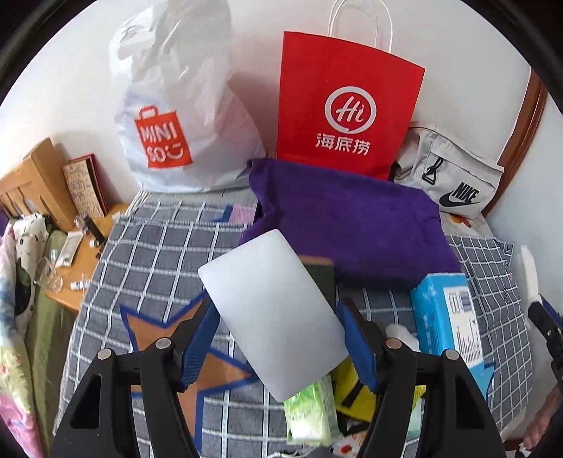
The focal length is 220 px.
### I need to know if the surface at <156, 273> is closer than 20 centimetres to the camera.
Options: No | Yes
No

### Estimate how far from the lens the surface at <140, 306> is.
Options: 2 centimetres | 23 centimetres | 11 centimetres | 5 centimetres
23 centimetres

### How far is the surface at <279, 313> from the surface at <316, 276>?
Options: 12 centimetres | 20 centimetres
12 centimetres

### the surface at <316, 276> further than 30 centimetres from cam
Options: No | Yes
No

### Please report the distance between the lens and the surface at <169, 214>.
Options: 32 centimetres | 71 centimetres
32 centimetres

